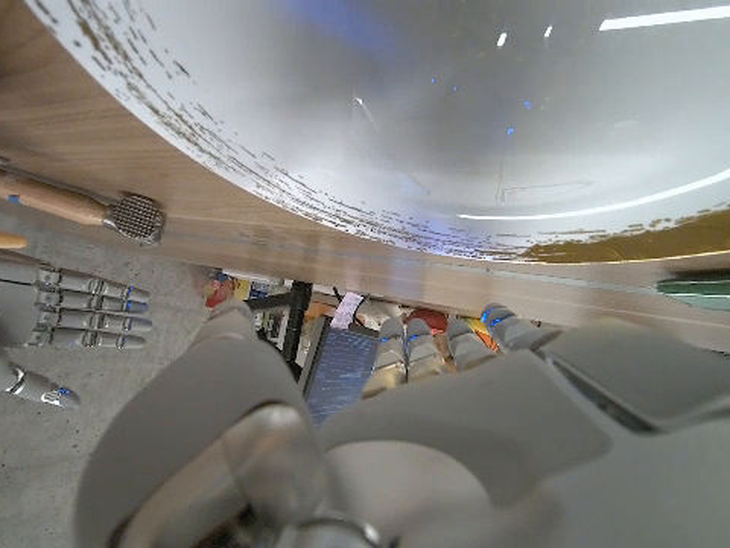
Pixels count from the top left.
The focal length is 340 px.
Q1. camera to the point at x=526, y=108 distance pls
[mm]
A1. 118 millimeters

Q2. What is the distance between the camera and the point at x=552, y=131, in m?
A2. 0.126 meters

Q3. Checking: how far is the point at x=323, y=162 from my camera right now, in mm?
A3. 179 millimeters

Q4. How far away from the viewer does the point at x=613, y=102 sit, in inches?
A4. 4.3 inches

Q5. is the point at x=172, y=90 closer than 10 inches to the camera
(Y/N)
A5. Y

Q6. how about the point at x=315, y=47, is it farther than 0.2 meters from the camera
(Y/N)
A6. N

